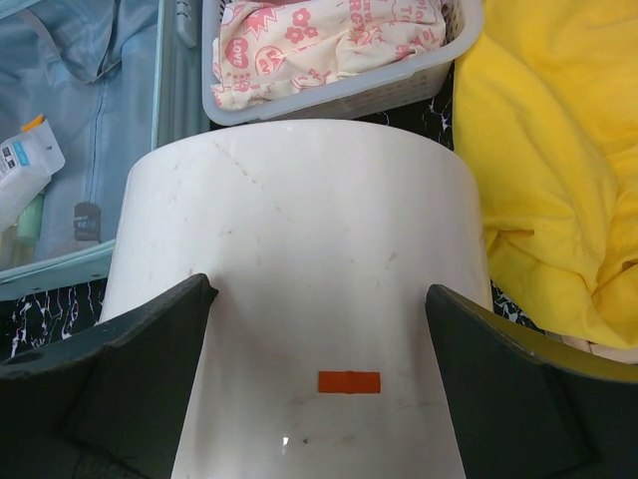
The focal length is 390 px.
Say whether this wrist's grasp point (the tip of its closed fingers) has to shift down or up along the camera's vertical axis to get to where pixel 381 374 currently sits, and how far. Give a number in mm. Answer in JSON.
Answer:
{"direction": "down", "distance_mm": 27}

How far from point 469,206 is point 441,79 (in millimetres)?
238

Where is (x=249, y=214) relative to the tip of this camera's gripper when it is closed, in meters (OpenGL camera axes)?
(-0.027, 0.031, -0.002)

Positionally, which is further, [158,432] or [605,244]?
[605,244]

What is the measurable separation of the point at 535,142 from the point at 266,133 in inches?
8.72

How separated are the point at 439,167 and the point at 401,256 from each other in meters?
0.051

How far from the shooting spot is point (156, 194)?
6.64 inches

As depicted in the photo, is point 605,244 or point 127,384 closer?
point 127,384

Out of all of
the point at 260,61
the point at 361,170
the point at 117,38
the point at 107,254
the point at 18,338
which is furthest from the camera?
the point at 117,38

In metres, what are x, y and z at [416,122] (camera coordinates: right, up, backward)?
(0.100, 0.131, -0.419)

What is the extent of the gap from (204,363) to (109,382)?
0.066 meters

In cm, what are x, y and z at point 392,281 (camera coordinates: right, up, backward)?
(2.6, -1.4, -14.9)

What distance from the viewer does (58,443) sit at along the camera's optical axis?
64 millimetres

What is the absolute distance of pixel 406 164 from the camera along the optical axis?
166mm

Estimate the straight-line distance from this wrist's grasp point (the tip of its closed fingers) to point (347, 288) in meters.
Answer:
0.012

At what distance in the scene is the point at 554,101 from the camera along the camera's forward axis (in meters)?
0.293

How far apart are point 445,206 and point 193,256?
0.352 ft

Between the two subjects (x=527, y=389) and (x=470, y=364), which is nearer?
(x=527, y=389)

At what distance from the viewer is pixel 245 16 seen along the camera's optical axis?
14.20 inches

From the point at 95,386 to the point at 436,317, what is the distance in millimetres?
106

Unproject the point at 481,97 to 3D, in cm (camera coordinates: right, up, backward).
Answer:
(12.6, 11.6, -30.7)

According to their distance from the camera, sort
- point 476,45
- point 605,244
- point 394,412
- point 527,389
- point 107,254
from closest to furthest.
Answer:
point 527,389, point 394,412, point 605,244, point 476,45, point 107,254

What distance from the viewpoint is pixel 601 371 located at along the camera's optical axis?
67 mm

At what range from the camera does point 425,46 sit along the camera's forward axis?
337 mm

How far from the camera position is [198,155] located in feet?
0.535

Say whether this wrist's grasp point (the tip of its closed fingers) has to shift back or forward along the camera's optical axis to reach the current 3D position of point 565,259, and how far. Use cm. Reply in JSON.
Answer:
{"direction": "forward", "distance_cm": 10.9}

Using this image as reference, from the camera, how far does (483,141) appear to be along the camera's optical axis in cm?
30.4
